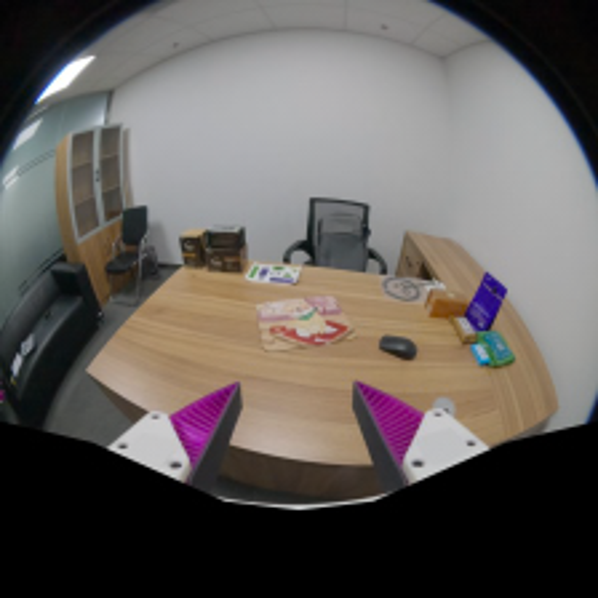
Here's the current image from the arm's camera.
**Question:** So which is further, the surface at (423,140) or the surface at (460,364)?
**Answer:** That's the surface at (423,140).

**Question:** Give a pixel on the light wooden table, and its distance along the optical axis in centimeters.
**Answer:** (214,335), 61.4 centimetres

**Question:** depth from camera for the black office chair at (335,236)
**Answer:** Approximately 142.9 centimetres.

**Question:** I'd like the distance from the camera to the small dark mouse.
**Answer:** Maybe 57.1 centimetres.

